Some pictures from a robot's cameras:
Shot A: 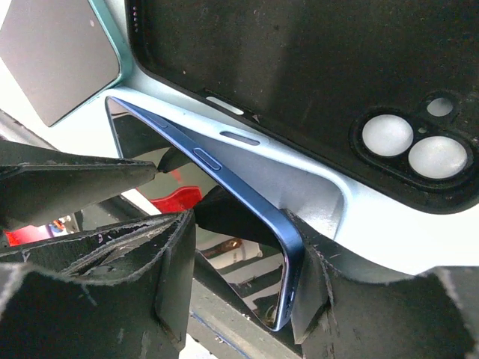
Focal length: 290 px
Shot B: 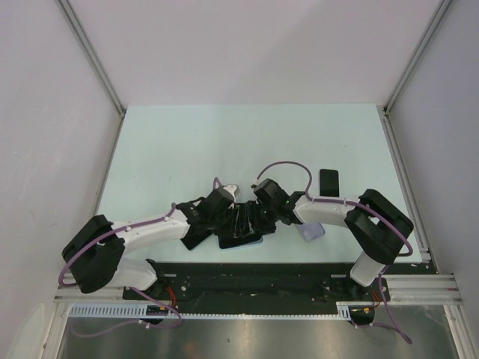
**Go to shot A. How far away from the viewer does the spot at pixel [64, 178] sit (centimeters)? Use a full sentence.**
Seen from the camera, the spot at pixel [64, 178] lies at a depth of 12.4 cm.

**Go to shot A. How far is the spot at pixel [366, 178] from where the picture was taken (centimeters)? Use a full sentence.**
The camera depth at the spot at pixel [366, 178] is 10.8 cm.

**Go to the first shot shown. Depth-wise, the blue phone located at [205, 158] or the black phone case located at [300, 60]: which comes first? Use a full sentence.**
For the blue phone located at [205, 158] versus the black phone case located at [300, 60], closer to the camera is the black phone case.

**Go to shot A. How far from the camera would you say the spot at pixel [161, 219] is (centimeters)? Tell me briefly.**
The depth of the spot at pixel [161, 219] is 13.2 cm.

